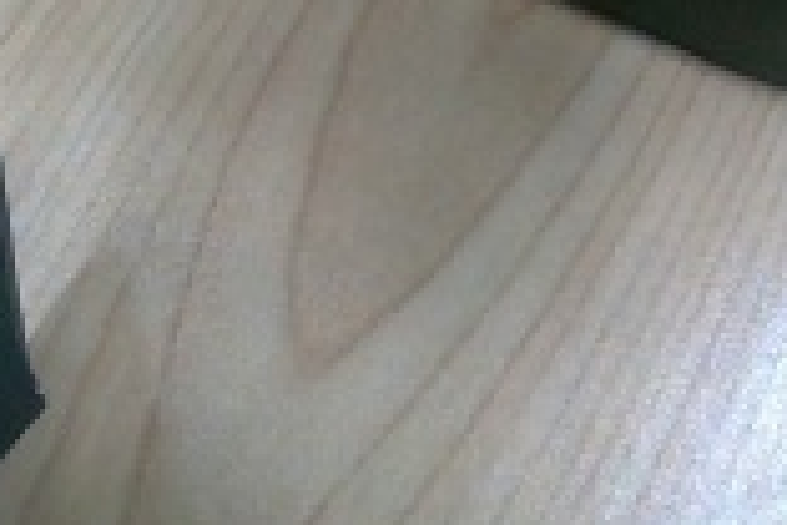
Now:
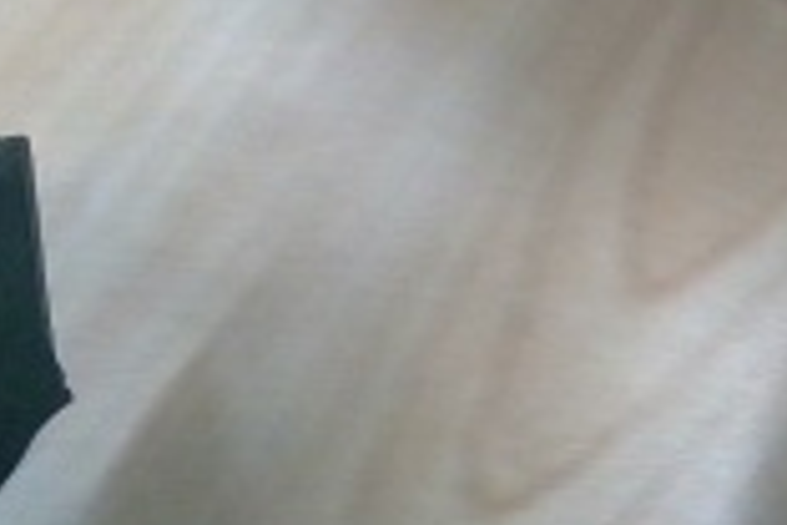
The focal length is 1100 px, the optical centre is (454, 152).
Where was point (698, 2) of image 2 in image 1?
out of view
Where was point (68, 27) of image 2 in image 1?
out of view
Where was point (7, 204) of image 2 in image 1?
on the gripper
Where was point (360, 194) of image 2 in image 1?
out of view
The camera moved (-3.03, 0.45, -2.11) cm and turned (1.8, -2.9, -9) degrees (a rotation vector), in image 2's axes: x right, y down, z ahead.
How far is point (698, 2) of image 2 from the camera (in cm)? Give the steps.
Same point in image 1: out of view, so can't triangulate
Depth ≈ 13.3 cm
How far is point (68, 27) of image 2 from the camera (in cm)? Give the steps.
Same point in image 1: out of view, so can't triangulate
Depth ≈ 12.9 cm
